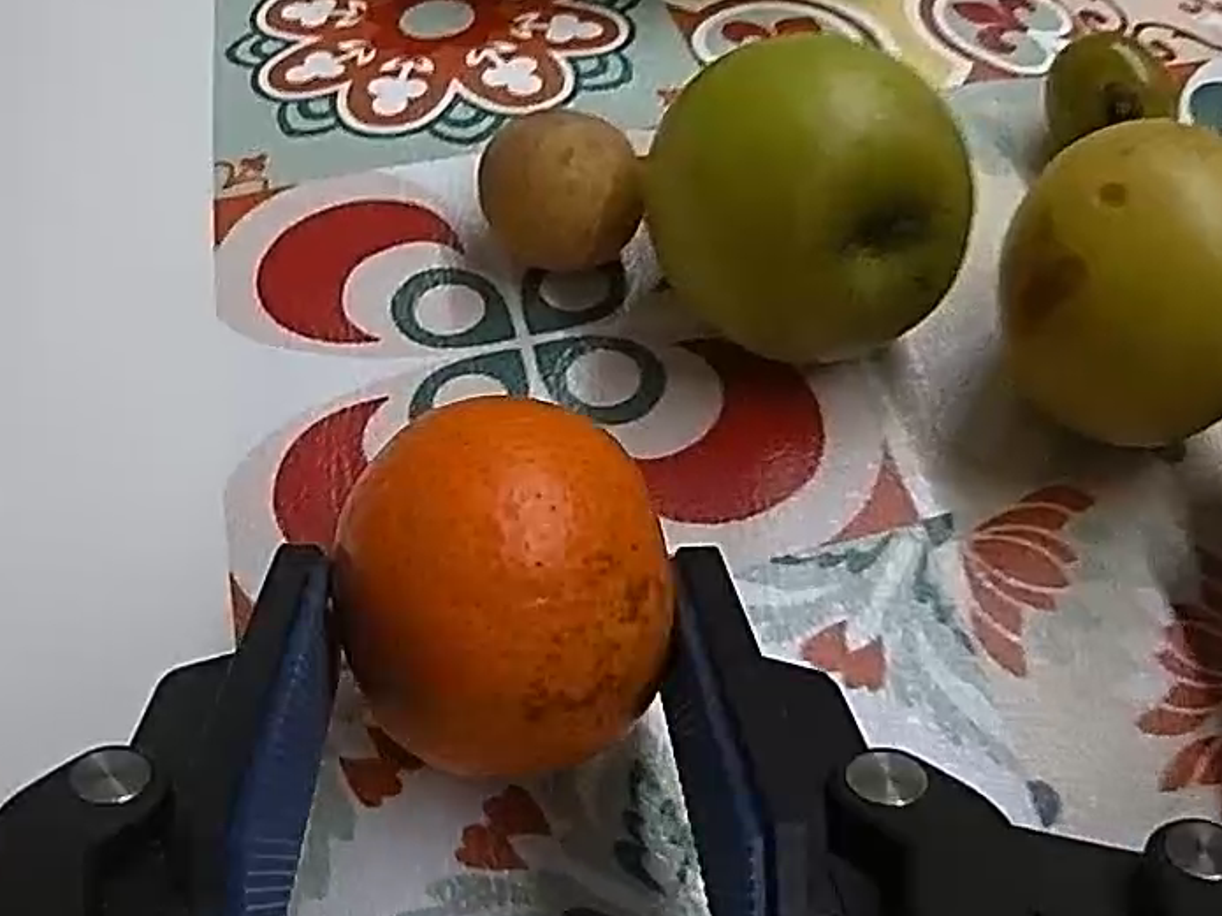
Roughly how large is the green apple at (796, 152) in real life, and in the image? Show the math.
Real size ≈ 4.6 cm
Edge pixels: (765, 41), (854, 354)
Size in pixels = √((854 - 765)² + (354 - 41)²) = 325 px
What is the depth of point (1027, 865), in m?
0.063
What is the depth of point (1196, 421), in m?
0.131
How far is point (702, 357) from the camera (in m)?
0.168
